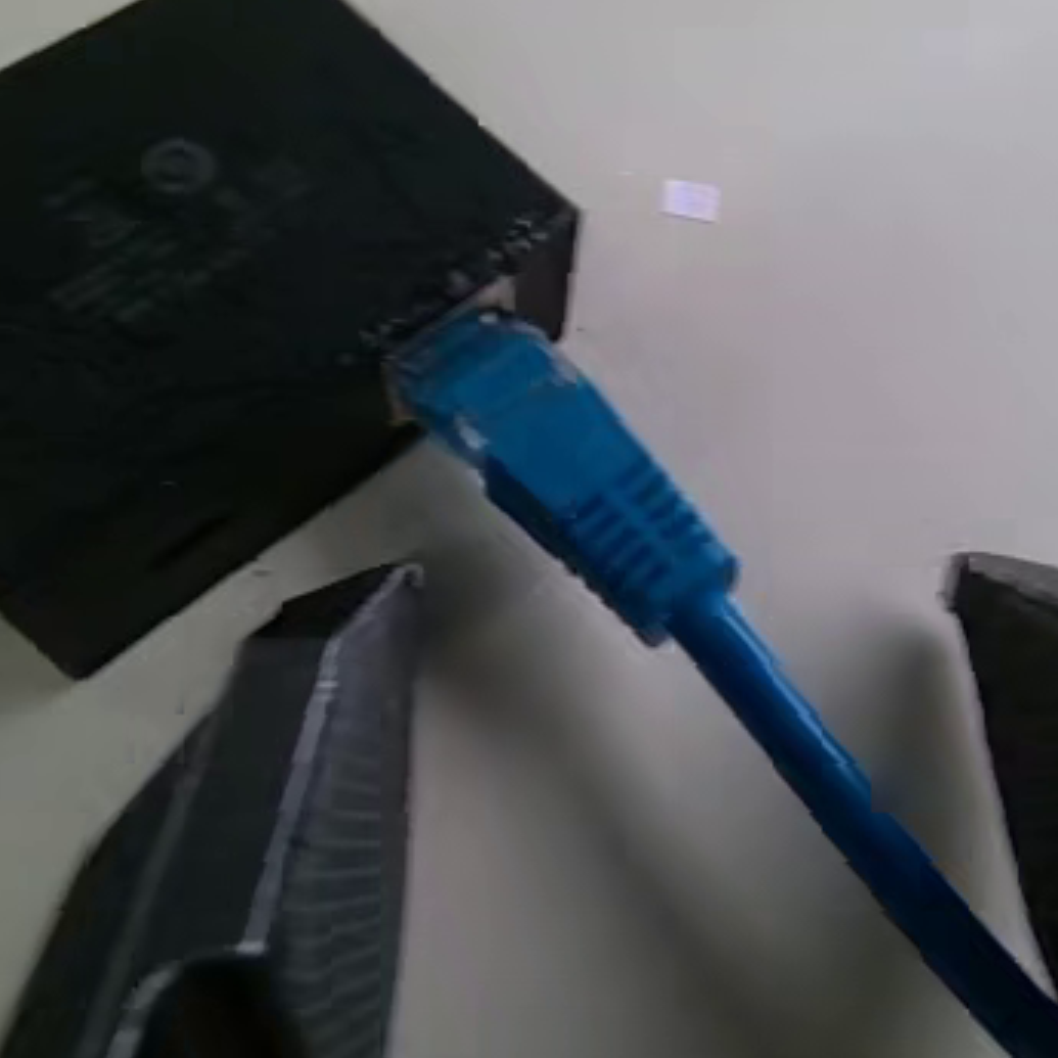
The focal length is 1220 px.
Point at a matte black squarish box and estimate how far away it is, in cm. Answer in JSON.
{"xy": [102, 292], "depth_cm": 10.0}
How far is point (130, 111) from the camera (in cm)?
10.8
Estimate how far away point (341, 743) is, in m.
0.074
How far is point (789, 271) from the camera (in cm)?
12.7
